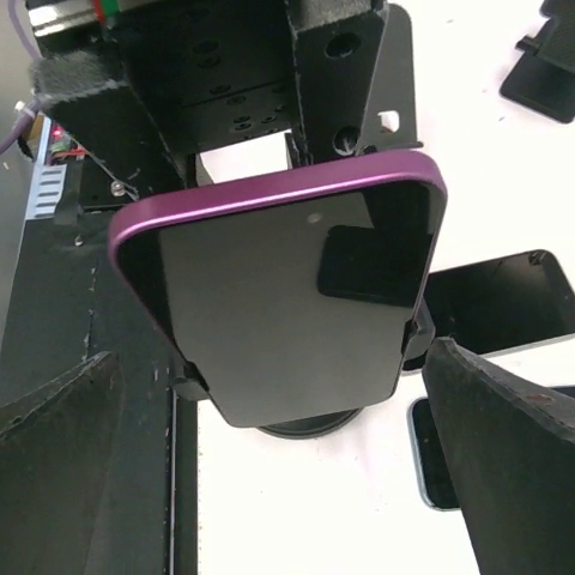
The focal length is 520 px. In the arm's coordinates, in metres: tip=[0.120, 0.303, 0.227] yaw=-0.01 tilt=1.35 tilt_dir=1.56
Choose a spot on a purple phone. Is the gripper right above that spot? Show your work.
Purple phone: at (272, 264)
Spot straight below the gripper: (275, 367)
Error right in the image ≈ 0.001 m
Error up in the image ≈ 0.007 m
Image right, in the arm's axes = (cos(yaw), sin(yaw)) = (cos(-0.01), sin(-0.01)) = (1.000, -0.010)
Image up, in the arm's axes = (-sin(yaw), cos(yaw)) = (0.010, 1.000)
Move = error right × image right + error up × image up = 0.001 × (1.000, -0.010) + 0.007 × (0.010, 1.000) = (0.001, 0.007) m
Target = tip + move = (0.120, 0.303) + (0.001, 0.007) = (0.121, 0.310) m
Distance to move = √(0.001² + 0.007²) = 0.007 m
Lined up (within 0.02 m)? 0.007 < 0.02, so yes
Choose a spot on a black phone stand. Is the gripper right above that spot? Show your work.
Black phone stand: at (551, 80)
Spot straight below the gripper: (275, 367)
Error right in the image ≈ 0.240 m
Error up in the image ≈ 0.322 m
Image right, in the arm's axes = (cos(yaw), sin(yaw)) = (cos(-0.01), sin(-0.01)) = (1.000, -0.010)
Image up, in the arm's axes = (-sin(yaw), cos(yaw)) = (0.010, 1.000)
Move = error right × image right + error up × image up = 0.240 × (1.000, -0.010) + 0.322 × (0.010, 1.000) = (0.243, 0.320) m
Target = tip + move = (0.120, 0.303) + (0.243, 0.320) = (0.363, 0.623) m
Distance to move = √(0.243² + 0.320²) = 0.402 m
Lined up (within 0.02 m)? 0.402 ≥ 0.02, so no
